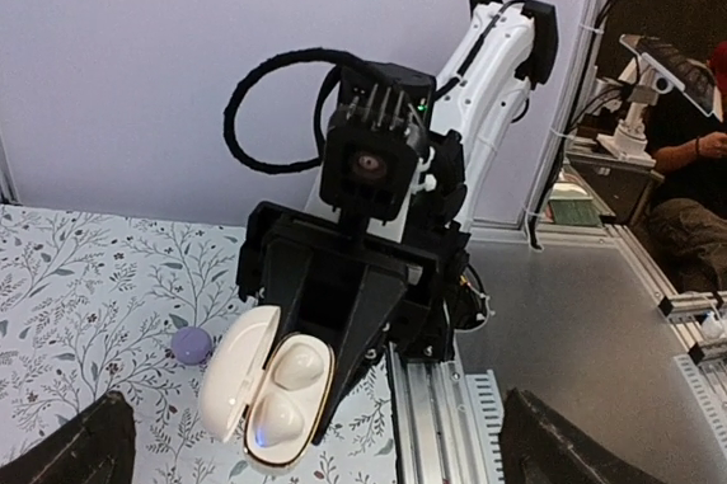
### Hit the lid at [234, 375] from its left side, as seen in the image: would it move toward the picture's middle?
Options: no | yes
yes

### Which way should the camera pan to push the lid out of the frame as quickly as possible: left or right?
Options: left | right
right

